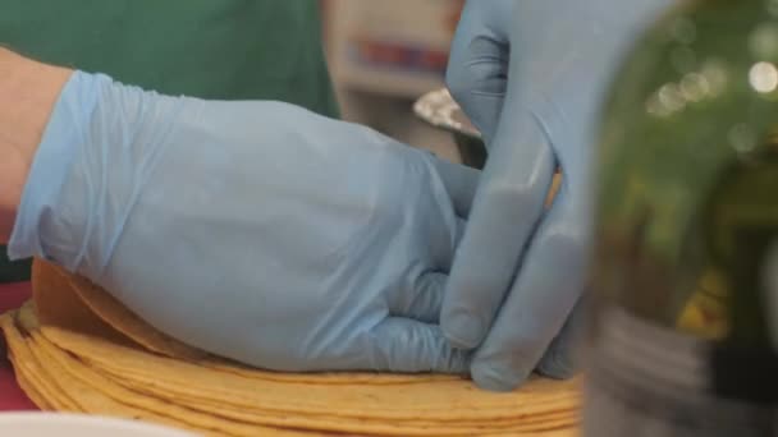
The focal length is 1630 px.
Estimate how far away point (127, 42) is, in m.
0.723
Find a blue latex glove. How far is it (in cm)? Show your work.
Position in the image: (251, 226)
Opposite edges: (36, 165), (443, 284)
Span in the image = sqrt((443 - 36)^2 + (284 - 165)^2) = 424 px
Real span: about 15.0 cm
Distance from the camera = focal length * real span / span in the image = 1630 * 15.0 / 424 = 57.7 cm
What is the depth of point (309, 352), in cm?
57.5
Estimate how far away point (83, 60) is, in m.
0.715
